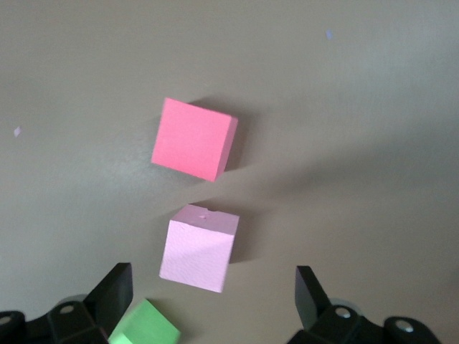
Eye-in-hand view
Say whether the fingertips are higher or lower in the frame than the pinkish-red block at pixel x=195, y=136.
Lower
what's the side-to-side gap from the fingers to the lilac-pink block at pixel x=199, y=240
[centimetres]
Left 1.9 cm
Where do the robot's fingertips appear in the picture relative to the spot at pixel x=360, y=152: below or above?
Below
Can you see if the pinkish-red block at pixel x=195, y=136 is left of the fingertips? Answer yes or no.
Yes
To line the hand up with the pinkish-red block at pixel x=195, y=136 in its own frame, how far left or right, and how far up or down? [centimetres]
Left 2.1 cm, up 8.9 cm
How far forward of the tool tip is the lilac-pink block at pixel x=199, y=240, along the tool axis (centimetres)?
8.9 cm
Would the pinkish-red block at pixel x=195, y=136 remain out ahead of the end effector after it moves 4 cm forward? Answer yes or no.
Yes
